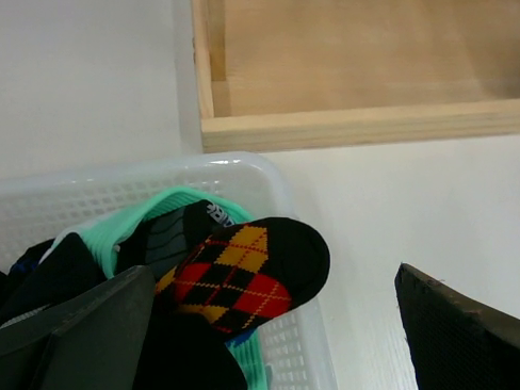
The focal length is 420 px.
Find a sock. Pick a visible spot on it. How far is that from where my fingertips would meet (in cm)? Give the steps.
Where the fingertips would meet: pixel (270, 275), depth ≈ 14.9 cm
Sock: pixel (260, 269), depth ≈ 29.8 cm
Ahead = object depth − fingertip depth = 29.8 − 14.9 = 14.9 cm
Right of the fingertips ≈ -0.6 cm
Down from the fingertips ≈ 1.4 cm
Straight-line distance = √(ahead² + right² + down²) = √(14.9² + (-0.6)² + 1.4²) = 15.0 cm
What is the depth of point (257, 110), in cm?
46.9
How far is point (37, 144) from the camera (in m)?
0.440
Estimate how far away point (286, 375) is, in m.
0.327
